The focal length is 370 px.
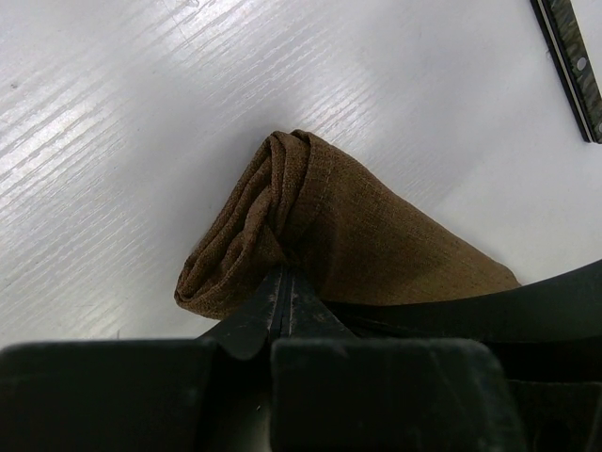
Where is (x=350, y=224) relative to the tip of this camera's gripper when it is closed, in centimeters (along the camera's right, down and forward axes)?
(2.5, -1.9, 0.6)

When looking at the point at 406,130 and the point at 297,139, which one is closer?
the point at 297,139

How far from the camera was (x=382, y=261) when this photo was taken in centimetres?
16.9

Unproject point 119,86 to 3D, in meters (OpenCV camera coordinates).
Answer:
(-0.062, -0.049, 0.124)

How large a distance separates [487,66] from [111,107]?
16.8cm

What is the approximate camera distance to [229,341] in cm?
7.4

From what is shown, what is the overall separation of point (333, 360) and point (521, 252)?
24.6 cm

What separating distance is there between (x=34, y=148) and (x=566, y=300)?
15.7 cm

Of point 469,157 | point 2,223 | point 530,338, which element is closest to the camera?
point 530,338

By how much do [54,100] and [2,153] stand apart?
0.079 feet

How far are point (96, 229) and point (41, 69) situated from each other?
0.180ft

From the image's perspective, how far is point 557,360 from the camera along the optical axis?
0.07 meters

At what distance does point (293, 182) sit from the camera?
138 mm

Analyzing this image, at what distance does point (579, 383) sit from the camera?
0.06m

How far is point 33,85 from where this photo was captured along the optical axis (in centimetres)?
11.5

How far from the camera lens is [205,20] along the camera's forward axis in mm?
126

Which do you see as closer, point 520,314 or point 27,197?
point 520,314

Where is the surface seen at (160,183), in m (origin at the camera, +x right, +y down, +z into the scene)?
(-0.054, -0.018, 0.139)

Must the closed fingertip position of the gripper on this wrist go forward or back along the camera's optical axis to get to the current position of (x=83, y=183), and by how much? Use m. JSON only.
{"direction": "back", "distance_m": 0.020}

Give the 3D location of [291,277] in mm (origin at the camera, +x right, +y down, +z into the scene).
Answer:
(-4, 16, 126)

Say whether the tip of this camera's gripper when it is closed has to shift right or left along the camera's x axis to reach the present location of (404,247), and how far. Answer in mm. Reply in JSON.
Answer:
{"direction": "right", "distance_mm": 52}

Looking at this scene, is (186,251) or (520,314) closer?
(520,314)

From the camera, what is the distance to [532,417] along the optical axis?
0.208 ft

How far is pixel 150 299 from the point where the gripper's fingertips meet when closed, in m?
0.06

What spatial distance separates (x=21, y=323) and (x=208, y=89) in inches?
4.44

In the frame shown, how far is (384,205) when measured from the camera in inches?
6.23

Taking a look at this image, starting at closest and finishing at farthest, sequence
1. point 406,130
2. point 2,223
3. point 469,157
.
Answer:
point 2,223 → point 406,130 → point 469,157
